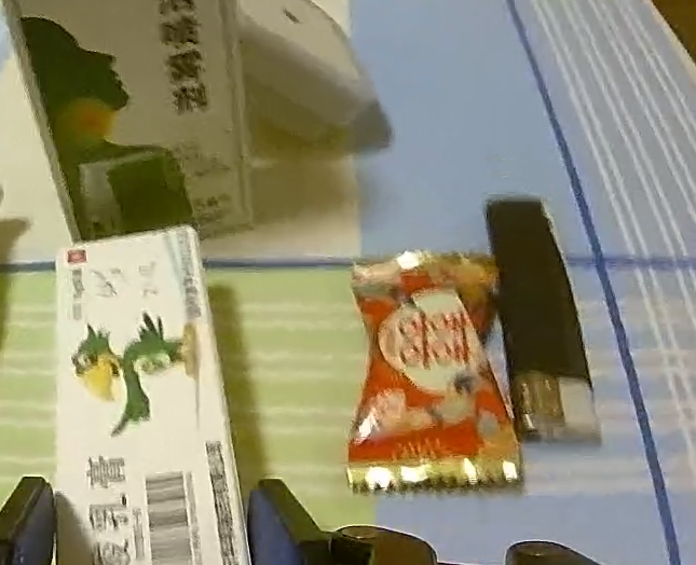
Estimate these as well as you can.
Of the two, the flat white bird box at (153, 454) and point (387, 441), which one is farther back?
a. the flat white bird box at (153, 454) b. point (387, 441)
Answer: b
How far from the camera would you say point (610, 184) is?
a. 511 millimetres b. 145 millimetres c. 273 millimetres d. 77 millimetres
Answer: c
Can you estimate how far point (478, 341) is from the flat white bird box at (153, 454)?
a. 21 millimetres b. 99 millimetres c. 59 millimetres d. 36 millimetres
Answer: b
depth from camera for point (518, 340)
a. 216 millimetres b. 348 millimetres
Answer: a
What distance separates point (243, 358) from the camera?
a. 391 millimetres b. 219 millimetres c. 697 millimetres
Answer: b
